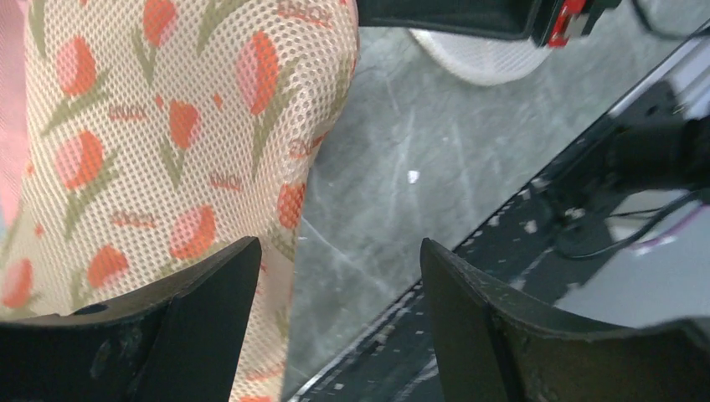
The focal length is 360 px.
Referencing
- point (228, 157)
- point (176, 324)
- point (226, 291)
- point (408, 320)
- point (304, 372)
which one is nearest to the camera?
point (176, 324)

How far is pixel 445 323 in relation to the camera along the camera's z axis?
0.105 meters

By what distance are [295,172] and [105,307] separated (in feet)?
0.252

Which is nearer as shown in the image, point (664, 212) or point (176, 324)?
point (176, 324)

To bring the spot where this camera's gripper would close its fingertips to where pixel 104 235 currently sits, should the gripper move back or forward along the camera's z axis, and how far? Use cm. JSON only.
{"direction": "forward", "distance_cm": 2.6}

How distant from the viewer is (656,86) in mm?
371

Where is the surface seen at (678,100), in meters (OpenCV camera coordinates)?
(0.346, -0.109, 0.381)

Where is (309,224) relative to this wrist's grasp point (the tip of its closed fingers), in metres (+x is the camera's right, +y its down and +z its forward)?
(-0.027, -0.002, 0.120)

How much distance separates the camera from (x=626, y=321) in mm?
372

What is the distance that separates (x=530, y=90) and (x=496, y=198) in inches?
4.12

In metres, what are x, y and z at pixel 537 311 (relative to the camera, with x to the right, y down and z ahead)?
(0.038, 0.023, 0.075)

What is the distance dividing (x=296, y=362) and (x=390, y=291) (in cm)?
9.0

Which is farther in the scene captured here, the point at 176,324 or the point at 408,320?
the point at 408,320

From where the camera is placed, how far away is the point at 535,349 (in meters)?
0.054

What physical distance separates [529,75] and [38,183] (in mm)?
364

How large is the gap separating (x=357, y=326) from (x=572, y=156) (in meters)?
0.257

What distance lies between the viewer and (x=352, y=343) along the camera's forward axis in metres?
0.284

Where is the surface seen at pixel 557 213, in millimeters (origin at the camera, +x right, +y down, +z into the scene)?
(191, 10, 337)

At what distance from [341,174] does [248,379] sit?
152 millimetres

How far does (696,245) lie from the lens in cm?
40.4

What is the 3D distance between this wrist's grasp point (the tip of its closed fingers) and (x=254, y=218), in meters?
0.040

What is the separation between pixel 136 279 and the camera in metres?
0.176

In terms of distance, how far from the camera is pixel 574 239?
0.345m

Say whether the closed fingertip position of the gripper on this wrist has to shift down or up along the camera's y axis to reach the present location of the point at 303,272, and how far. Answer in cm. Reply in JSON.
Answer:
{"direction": "down", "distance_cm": 3.4}

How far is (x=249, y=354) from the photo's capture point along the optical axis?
6.82 inches

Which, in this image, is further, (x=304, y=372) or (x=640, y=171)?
(x=640, y=171)

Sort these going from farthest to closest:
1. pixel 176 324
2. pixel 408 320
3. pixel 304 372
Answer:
pixel 408 320 → pixel 304 372 → pixel 176 324
